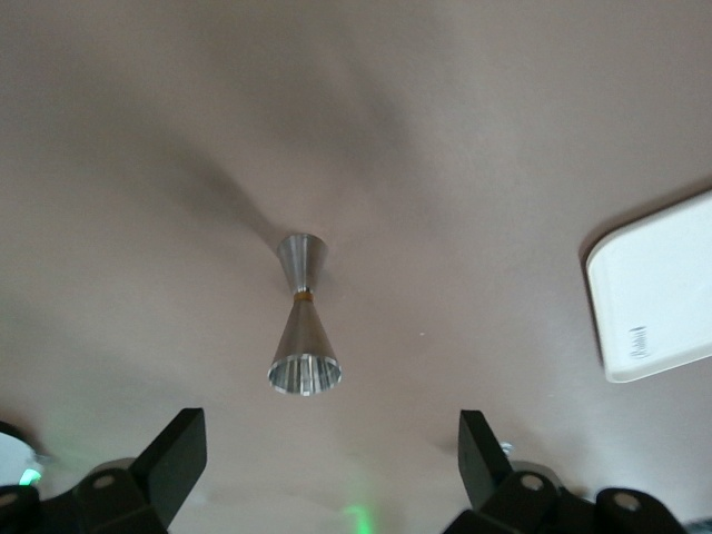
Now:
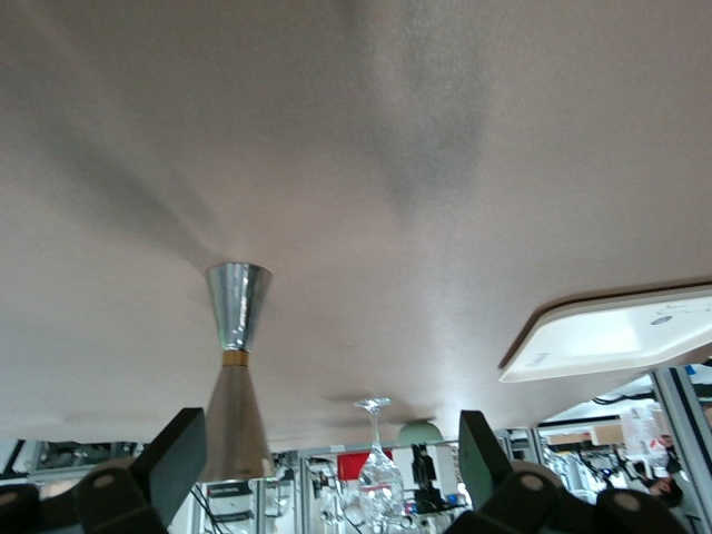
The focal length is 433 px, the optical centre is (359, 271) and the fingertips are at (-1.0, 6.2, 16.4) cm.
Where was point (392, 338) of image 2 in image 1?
[460, 322]
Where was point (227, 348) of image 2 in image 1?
[296, 292]
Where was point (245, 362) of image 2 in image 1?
[310, 298]
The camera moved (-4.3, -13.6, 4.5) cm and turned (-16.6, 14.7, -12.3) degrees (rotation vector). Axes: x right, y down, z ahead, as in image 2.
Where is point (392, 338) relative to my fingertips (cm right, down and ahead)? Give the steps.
Match in image 1: (460, 322)
Lens distortion: small
Without the rotation = (460, 322) rotated by (16.6, -14.7, 12.3) degrees = (348, 204)
Parallax in y = 204 − 338 = -134 px
Pixels from centre = 204 − 271 = -67 px
Depth = (focal length × move down − pixels from centre × move ahead) / parallax = (433 × (-13.6) − (-67) × 4.5) / (-134) = (-5888.8 − (-301.5)) / (-134) = -5587.3 / (-134) = 41.7 cm
Right of the camera = (x − centre x) × depth / focal length = (392 − 359) × 41.7 / 433 = 3.2 cm
Down from the camera = (y − centre y) × depth / focal length = (338 − 271) × 41.7 / 433 = 6.5 cm
Offset = (right, down, depth) − fingertips = (3.2, 6.5, 41.7) − (-1.0, 6.2, 16.4) = (4.2, 0.3, 25.3) cm
Between the fingers? no
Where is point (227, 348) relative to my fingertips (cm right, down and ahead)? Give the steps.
Match in image 1: (296, 292)
Lens distortion: small
Without the rotation = (296, 292) rotated by (16.6, -14.7, 12.3) degrees = (182, 133)
Parallax in y = 133 − 348 = -215 px
Pixels from centre = 133 − 271 = -138 px
Depth = (focal length × move down − pixels from centre × move ahead) / parallax = (433 × (-13.6) − (-138) × 4.5) / (-215) = (-5888.8 − (-621)) / (-215) = -5267.8 / (-215) = 24.5 cm
Right of the camera = (x − centre x) × depth / focal length = (227 − 359) × 24.5 / 433 = -7.5 cm
Down from the camera = (y − centre y) × depth / focal length = (348 − 271) × 24.5 / 433 = 4.4 cm
Offset = (right, down, depth) − fingertips = (-7.5, 4.4, 24.5) − (-1.0, 6.2, 16.4) = (-6.5, -1.8, 8.1) cm
Between the fingers? no
